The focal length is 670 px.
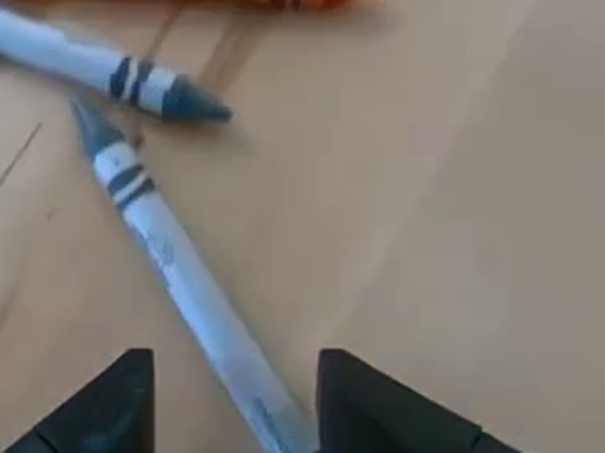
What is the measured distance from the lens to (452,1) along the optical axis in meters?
0.148

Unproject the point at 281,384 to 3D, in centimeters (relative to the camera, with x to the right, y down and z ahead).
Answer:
(-0.4, 2.8, 11.6)

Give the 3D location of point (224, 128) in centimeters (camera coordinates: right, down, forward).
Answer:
(-1.6, -1.9, 13.3)

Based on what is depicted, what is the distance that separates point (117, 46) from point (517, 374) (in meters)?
0.100

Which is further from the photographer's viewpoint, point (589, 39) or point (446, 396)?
point (589, 39)

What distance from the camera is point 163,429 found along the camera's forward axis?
0.368 feet

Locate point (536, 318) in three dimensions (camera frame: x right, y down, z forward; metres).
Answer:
(0.041, 0.017, 0.127)

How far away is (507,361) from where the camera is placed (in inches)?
4.87

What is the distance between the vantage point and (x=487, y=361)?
0.404 feet

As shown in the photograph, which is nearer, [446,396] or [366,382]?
[366,382]

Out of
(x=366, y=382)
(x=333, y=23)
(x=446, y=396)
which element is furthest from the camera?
(x=333, y=23)

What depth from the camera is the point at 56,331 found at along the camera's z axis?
0.378ft

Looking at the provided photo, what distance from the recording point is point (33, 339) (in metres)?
0.114

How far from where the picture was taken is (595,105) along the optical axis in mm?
143

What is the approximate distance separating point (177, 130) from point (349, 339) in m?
0.052

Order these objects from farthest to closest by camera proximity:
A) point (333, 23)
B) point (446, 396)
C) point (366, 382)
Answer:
point (333, 23) > point (446, 396) > point (366, 382)

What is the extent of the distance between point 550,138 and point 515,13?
28 mm

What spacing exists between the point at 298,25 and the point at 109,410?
94 millimetres

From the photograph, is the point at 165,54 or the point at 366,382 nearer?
the point at 366,382

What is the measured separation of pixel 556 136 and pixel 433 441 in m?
0.084

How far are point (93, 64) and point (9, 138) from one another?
0.074ft

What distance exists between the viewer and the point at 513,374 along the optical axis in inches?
4.85

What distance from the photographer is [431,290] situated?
0.415ft
